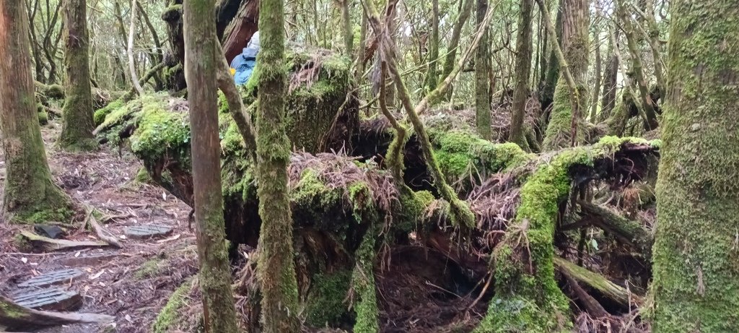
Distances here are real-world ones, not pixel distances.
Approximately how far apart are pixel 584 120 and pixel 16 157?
813cm

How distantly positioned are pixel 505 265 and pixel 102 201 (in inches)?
293

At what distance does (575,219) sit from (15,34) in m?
7.97

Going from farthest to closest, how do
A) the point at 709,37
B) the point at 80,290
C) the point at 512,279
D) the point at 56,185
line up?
the point at 56,185 → the point at 80,290 → the point at 512,279 → the point at 709,37

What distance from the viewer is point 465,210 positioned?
3.91m

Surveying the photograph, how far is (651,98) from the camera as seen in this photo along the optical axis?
820 cm

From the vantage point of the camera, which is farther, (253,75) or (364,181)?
(253,75)

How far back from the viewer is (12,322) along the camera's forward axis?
434cm

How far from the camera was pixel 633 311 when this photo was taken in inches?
144

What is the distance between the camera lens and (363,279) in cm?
378

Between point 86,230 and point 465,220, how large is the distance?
237 inches

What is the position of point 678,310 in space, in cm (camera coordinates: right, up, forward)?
(192, -89, 288)

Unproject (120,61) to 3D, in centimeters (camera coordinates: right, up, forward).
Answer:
(-1116, 472, 2080)

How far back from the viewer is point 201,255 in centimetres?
280

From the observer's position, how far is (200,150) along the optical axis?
2627 mm

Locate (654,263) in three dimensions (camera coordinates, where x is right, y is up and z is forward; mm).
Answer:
(1865, -632, 3035)

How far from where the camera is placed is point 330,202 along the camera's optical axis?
3613mm

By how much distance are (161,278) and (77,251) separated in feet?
6.15

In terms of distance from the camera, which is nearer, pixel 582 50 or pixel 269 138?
pixel 269 138

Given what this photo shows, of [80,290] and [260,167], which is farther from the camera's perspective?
[80,290]

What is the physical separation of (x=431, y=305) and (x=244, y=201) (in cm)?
196

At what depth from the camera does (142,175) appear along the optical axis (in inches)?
364

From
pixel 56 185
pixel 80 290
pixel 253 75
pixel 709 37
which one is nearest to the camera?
pixel 709 37
